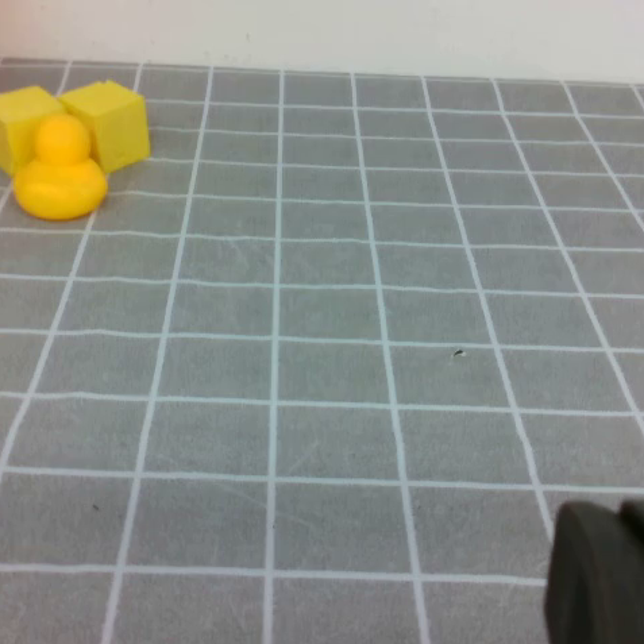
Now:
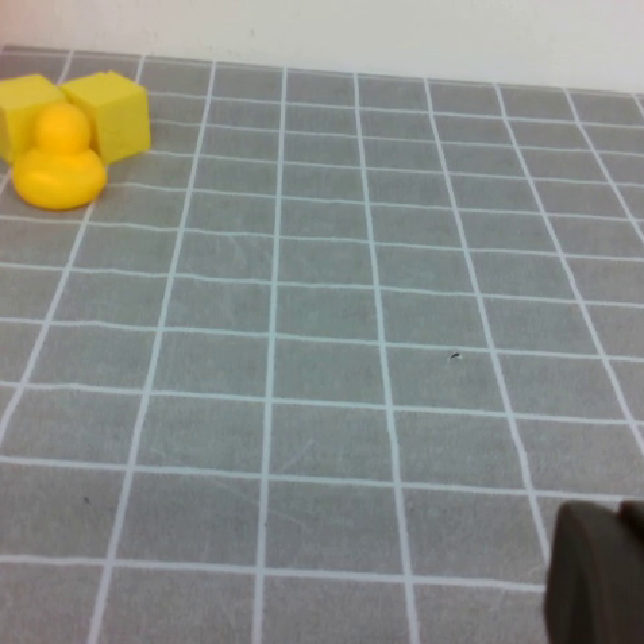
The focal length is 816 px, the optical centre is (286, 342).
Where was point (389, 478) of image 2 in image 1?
[395, 477]
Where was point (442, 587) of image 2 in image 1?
[450, 584]
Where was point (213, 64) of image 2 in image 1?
[211, 69]
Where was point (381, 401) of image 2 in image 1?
[385, 400]
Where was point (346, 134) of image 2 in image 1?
[344, 134]
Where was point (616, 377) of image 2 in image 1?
[620, 369]
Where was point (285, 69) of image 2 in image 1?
[282, 72]
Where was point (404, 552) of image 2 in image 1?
[412, 551]
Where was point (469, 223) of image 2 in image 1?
[469, 219]
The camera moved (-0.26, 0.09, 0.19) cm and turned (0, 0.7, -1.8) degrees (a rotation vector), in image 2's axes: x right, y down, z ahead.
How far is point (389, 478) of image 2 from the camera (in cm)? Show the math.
In image 1: (395, 477)
Lens distortion: small
Without the rotation = (395, 477) rotated by (0, -0.7, 1.8) degrees = (381, 480)
Shift in x = 381 - 389 = -8 px, too small to triangulate
Depth by eye ≈ 31.2 cm
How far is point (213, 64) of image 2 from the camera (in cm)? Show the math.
In image 1: (211, 69)
Lens distortion: small
Without the rotation = (211, 69) rotated by (0, -0.7, 1.8) degrees = (210, 66)
Shift in x = 210 - 213 = -3 px, too small to triangulate
Depth by eye ≈ 59.1 cm
